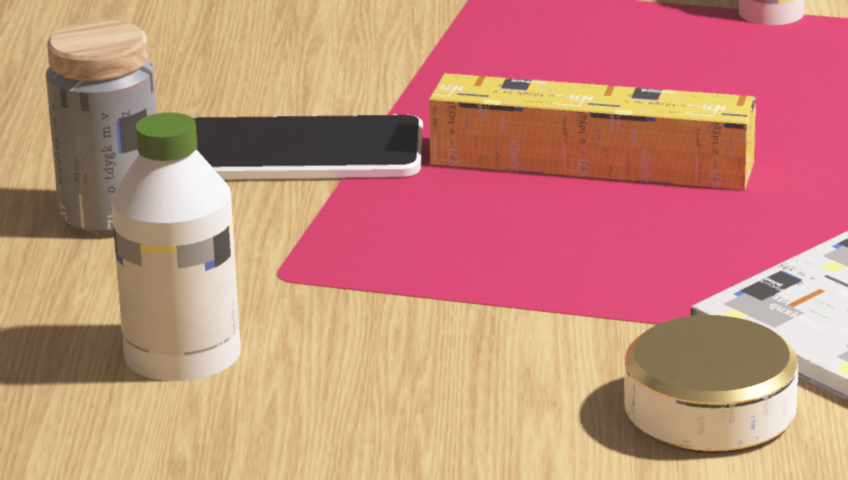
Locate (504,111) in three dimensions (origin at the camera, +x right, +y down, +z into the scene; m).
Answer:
(0.047, -0.075, 1.652)

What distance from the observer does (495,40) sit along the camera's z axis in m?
1.845

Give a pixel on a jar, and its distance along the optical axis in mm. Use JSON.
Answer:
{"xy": [96, 114], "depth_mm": 1571}

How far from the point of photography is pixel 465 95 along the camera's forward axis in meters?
1.663

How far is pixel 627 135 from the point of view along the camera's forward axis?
1.641 metres

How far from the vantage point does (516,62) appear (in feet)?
5.945

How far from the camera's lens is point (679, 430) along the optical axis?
1379 mm

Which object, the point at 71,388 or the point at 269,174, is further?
the point at 269,174

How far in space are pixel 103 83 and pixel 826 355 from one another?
0.426 meters

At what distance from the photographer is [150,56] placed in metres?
1.837

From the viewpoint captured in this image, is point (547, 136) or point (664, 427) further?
point (547, 136)

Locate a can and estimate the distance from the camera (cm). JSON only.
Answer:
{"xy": [711, 383], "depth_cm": 137.6}

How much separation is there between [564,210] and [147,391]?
295mm

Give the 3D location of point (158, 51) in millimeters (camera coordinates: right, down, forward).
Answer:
(-172, -122, 1844)

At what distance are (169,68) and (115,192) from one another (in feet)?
1.265

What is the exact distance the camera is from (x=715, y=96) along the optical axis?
1.653 metres

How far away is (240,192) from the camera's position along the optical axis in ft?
5.433

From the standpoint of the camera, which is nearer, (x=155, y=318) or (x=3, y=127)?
(x=155, y=318)

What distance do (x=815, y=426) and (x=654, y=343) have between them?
89 millimetres
